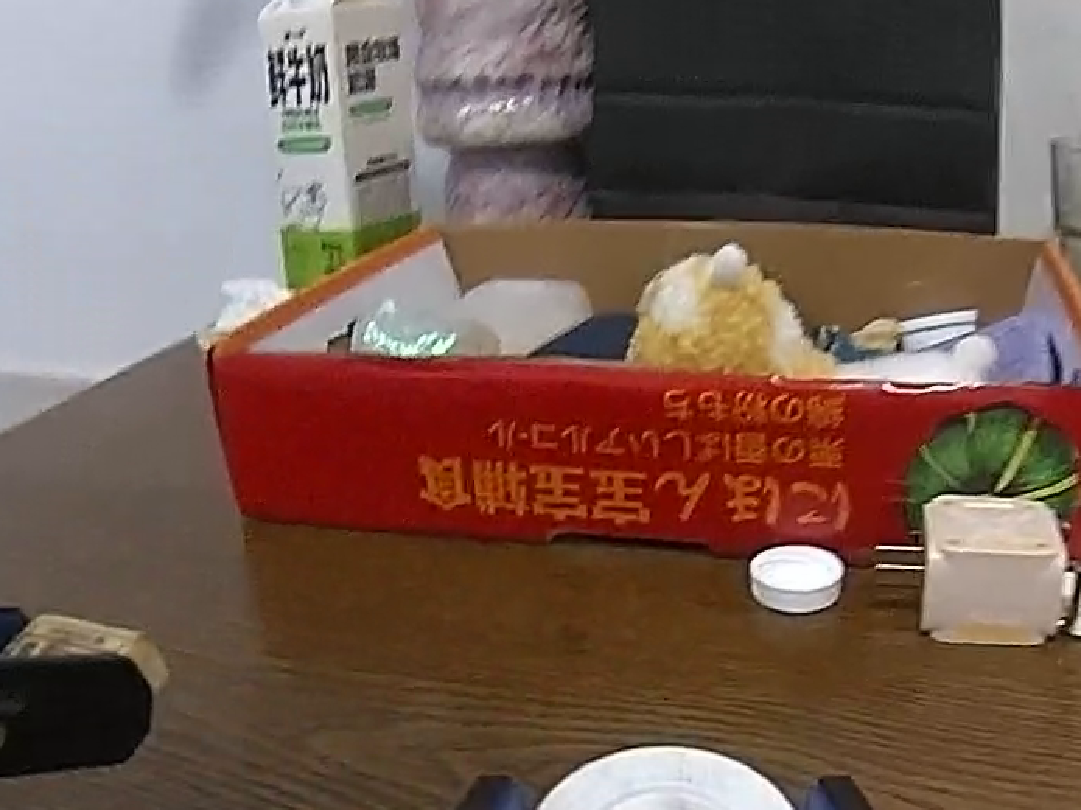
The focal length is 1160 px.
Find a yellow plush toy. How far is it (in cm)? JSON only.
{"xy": [719, 313], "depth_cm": 37.2}
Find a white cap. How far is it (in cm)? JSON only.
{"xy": [795, 577], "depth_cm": 36.8}
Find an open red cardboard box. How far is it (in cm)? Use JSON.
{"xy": [587, 468], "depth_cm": 39.4}
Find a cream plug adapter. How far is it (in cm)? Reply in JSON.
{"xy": [991, 588], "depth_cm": 33.8}
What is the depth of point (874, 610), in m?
0.367
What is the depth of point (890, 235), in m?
0.555
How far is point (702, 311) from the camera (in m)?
0.374
